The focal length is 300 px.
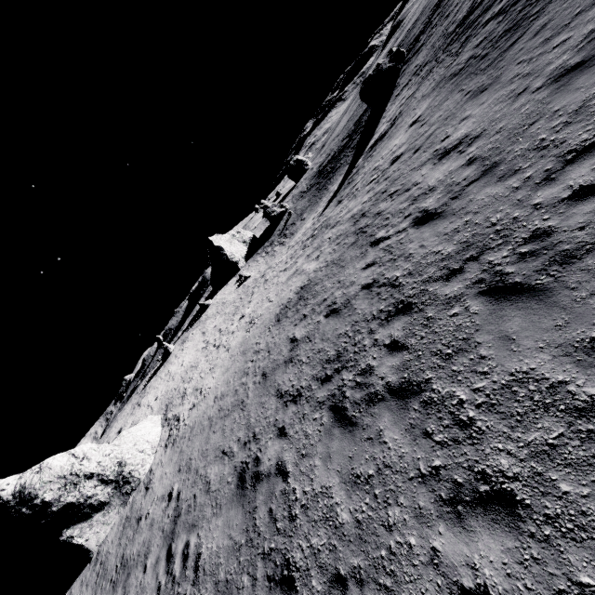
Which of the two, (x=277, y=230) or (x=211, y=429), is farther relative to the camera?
(x=277, y=230)

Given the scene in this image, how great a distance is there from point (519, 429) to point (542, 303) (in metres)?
1.86

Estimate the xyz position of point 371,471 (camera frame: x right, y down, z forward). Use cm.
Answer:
(130, 306, 521)

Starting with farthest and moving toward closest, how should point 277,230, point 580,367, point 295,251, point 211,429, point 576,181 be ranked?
point 277,230 → point 295,251 → point 211,429 → point 576,181 → point 580,367

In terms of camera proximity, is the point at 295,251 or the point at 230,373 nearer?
the point at 230,373

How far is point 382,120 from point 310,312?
1041 inches

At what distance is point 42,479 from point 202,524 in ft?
35.6

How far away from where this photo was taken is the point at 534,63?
8219mm

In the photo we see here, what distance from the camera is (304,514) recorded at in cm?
591

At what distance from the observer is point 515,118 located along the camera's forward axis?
24.6 feet

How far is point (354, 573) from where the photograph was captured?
4.45 meters

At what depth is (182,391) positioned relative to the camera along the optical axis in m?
22.7

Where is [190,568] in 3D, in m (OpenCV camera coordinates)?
(-2.93, 7.39, 8.11)

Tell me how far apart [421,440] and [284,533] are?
365cm

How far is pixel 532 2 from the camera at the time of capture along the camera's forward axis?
10539 millimetres

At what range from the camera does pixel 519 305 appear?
4.63 m

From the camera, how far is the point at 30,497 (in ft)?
45.2

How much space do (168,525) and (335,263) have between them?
1187 cm

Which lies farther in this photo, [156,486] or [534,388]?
[156,486]

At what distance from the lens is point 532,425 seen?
3.64m

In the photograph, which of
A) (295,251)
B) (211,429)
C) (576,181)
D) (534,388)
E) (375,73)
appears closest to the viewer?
(534,388)

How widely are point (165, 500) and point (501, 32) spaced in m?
23.2

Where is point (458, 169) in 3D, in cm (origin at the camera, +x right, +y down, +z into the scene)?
(465, -368, 857)
